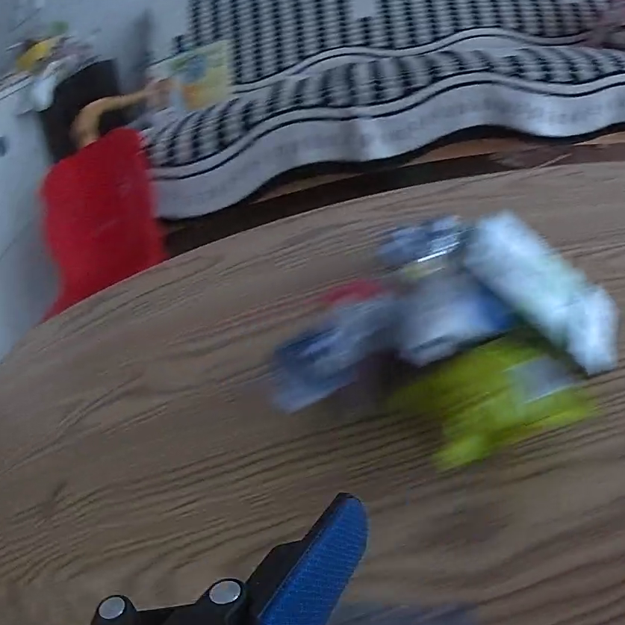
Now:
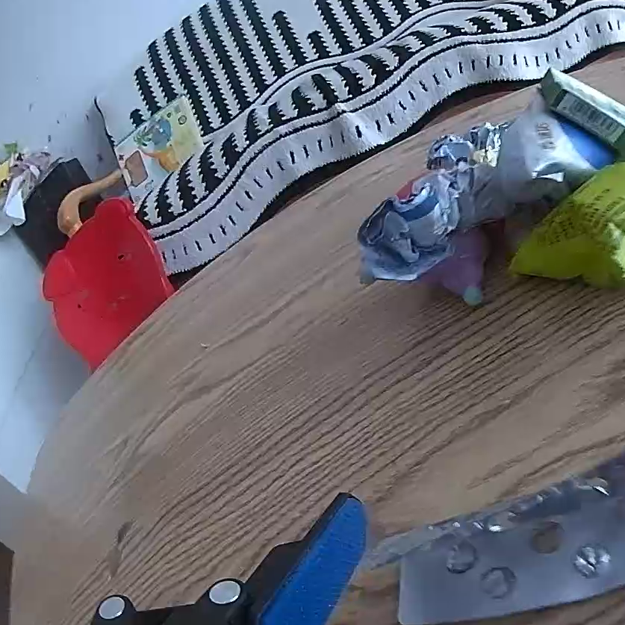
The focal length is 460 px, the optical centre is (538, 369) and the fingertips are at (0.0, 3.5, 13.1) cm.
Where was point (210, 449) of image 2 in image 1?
[139, 453]
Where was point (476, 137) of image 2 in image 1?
[427, 239]
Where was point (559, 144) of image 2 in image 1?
[456, 314]
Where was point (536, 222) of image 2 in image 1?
[420, 374]
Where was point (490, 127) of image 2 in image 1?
[447, 225]
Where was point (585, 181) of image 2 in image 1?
[469, 350]
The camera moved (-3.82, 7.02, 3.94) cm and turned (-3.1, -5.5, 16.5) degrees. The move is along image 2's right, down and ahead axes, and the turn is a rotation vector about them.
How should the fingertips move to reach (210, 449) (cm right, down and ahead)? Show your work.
In image 1: (139, 453)
Lens distortion: too large to triangulate
Estimated depth ~ 20.8 cm
Right of the camera ~ -18.4 cm
Down from the camera ~ 4.5 cm
Offset = (right, down, depth) - fingertips = (-18.4, 4.5, 20.8) - (0.0, 3.5, 13.1) = (-18.4, 1.0, 7.7) cm
Would closing now pinch that exact spot? no
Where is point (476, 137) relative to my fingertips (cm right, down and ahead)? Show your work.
In image 1: (427, 239)
Lens distortion: too large to triangulate
Estimated depth ~ 29.2 cm
Right of the camera ~ -4.3 cm
Down from the camera ~ -16.3 cm
Offset = (right, down, depth) - fingertips = (-4.3, -16.3, 29.2) - (0.0, 3.5, 13.1) = (-4.3, -19.8, 16.1) cm
Would closing now pinch that exact spot? no
